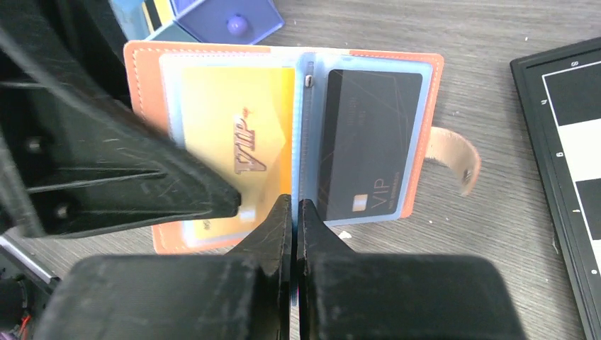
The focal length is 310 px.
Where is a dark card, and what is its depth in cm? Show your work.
Pixel: (372, 98)
Edges: (361, 217), (375, 71)
Span in pixels = √((375 - 361)² + (217 - 71)²) = 147 px
Real span ≈ 7.5 cm
Distance from the camera = focal length × real span / span in pixels = 310 × 7.5 / 147 = 15.8 cm
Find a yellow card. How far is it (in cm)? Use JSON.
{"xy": [237, 98], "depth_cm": 13.6}
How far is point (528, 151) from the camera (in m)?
0.21
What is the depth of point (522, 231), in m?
0.21
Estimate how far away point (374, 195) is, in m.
0.17
